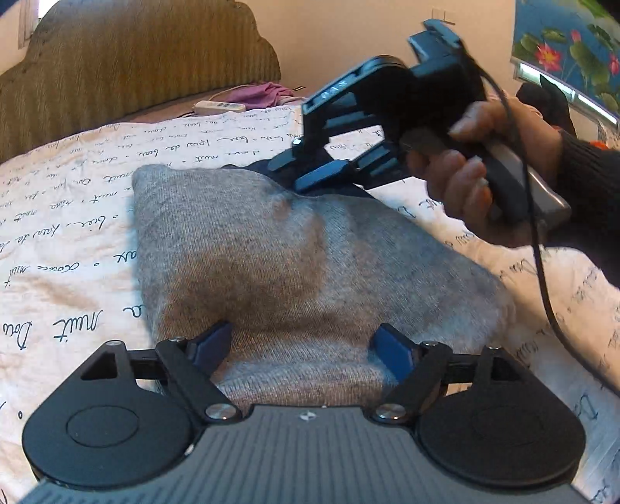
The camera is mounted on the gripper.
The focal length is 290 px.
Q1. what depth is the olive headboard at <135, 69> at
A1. 77.8 cm.

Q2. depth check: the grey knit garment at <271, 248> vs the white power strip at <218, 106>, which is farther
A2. The white power strip.

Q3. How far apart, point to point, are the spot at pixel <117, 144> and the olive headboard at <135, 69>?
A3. 71.0 cm.

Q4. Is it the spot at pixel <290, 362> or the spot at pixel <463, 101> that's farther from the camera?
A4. The spot at pixel <463, 101>.

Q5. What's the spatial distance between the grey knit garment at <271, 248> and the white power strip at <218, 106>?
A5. 83.6 cm.

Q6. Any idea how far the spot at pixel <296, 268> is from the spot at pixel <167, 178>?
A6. 12.0 cm.

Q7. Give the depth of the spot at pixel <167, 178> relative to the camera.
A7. 18.6 cm.

